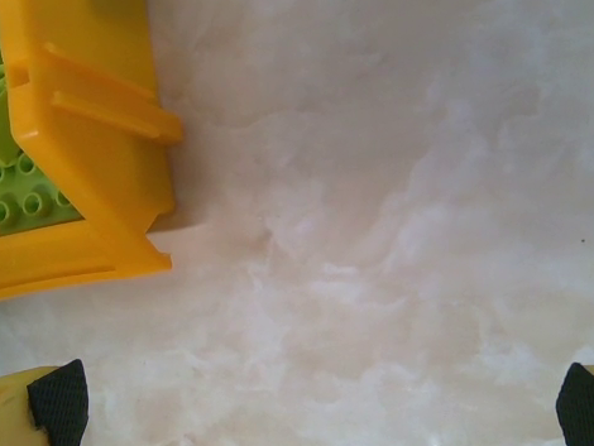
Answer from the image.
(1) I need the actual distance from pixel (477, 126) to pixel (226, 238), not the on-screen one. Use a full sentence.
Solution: Going straight from pixel (477, 126) to pixel (226, 238) covers 102 millimeters.
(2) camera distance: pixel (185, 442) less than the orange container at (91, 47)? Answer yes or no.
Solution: no
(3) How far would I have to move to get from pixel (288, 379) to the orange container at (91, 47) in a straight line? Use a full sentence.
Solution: Pixel (288, 379) and the orange container at (91, 47) sit about 136 millimeters from each other.
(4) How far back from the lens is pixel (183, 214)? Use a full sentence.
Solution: The photo places pixel (183, 214) at a depth of 205 millimeters.
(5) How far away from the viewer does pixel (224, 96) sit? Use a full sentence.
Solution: The z-distance from the camera to pixel (224, 96) is 200 millimeters.
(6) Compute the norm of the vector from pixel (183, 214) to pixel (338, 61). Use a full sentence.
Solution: From pixel (183, 214) to pixel (338, 61) it is 86 millimeters.
